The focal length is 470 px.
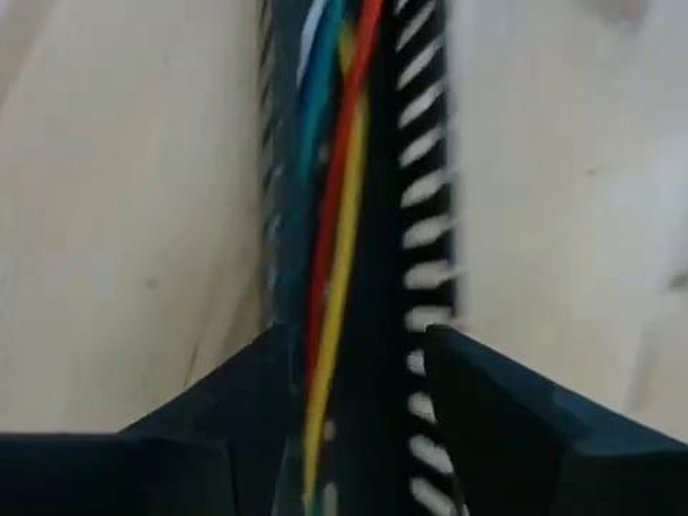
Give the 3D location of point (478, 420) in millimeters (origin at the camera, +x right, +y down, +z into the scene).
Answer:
(22, 27, 80)

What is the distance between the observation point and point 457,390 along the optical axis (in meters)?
0.087

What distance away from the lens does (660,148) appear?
0.692 ft

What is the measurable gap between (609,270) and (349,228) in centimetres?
12.3

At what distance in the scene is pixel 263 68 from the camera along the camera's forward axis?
151mm

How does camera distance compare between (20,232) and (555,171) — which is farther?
(555,171)

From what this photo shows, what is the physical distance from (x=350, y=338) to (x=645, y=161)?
15.4 centimetres

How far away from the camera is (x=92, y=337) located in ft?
0.415

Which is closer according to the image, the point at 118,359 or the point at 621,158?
the point at 118,359

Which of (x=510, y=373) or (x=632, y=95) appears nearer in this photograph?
(x=510, y=373)

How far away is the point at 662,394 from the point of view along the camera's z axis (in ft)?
0.693

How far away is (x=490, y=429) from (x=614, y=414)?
1.8 cm

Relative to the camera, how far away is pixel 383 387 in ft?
0.500

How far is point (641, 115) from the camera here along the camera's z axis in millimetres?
208

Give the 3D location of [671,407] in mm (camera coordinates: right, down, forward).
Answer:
(141, 65, 212)

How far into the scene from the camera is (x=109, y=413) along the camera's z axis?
5.00 inches

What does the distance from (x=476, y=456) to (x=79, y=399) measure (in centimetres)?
10.7

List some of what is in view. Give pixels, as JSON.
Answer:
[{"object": "cables", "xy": [341, 247]}]
